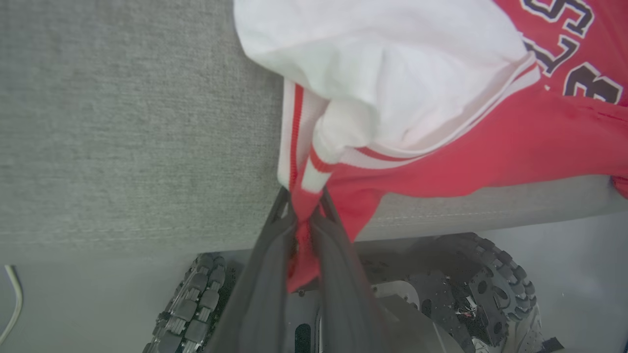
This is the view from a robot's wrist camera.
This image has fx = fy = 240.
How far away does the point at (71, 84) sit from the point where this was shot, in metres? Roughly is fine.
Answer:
about 0.09 m
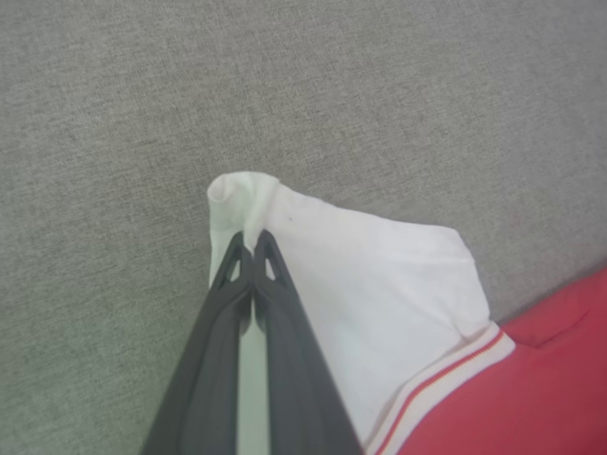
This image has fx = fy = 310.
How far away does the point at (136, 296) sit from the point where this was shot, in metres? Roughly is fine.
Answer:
about 0.13 m
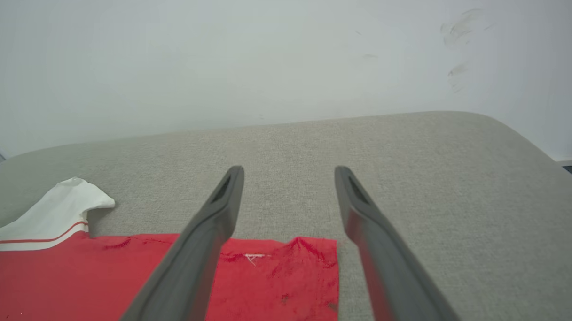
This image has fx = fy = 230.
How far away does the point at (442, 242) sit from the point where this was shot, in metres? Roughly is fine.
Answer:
about 0.21 m
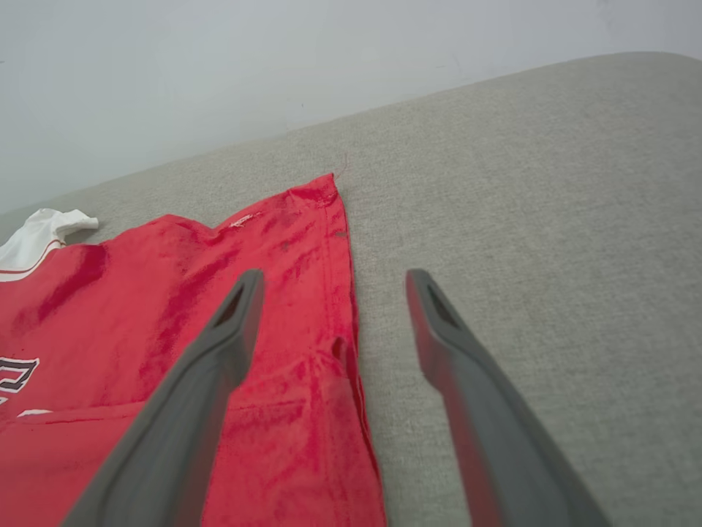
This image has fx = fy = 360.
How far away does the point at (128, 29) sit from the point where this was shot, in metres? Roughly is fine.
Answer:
about 0.47 m
